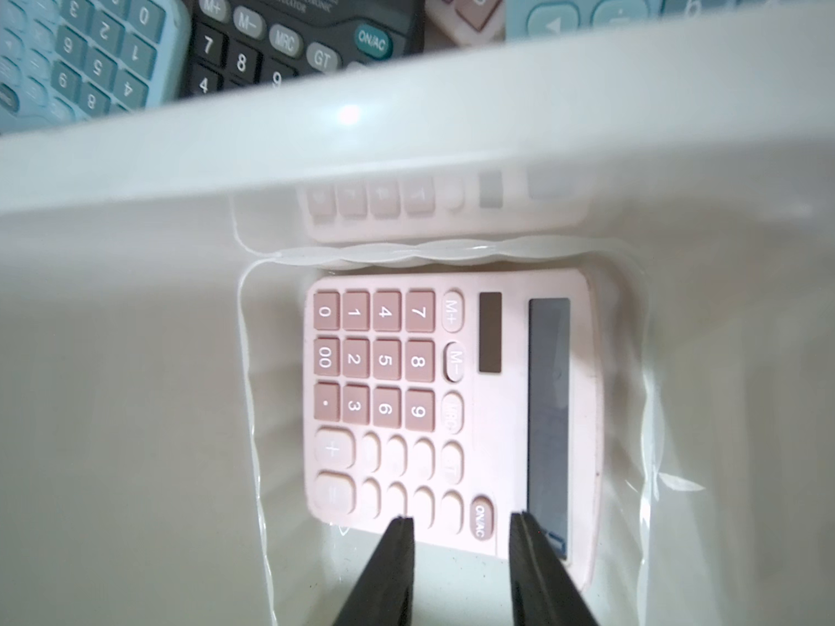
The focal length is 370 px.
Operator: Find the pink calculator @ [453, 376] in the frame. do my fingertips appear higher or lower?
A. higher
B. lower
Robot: B.
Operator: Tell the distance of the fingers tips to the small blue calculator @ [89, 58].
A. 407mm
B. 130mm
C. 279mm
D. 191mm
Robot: C.
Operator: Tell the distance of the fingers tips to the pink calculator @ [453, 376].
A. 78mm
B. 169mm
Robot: A.
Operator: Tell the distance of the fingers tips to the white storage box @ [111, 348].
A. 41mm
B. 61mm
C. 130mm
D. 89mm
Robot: C.
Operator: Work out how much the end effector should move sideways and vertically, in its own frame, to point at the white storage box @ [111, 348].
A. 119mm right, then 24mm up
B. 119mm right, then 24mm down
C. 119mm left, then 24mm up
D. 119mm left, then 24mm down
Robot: C.
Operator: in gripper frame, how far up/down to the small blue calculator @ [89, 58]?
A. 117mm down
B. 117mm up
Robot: B.
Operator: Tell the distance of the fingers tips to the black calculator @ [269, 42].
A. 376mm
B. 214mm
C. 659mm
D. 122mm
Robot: B.
